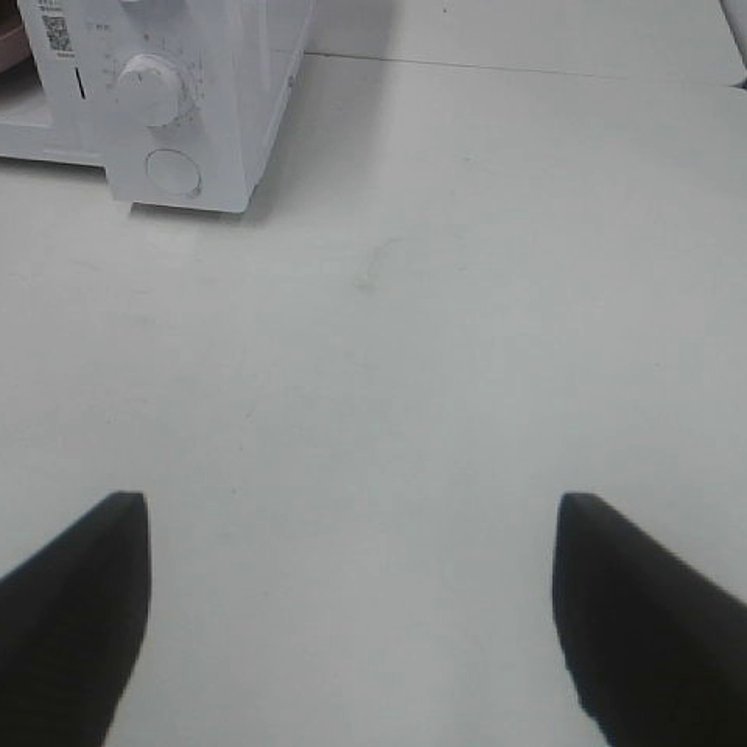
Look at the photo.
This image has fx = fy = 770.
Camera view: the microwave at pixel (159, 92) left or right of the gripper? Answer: Left, judging by the image.
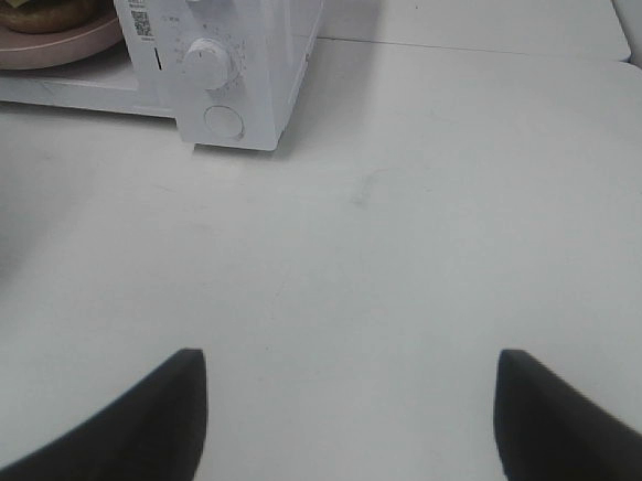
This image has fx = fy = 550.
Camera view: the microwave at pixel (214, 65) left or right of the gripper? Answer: Left, judging by the image.
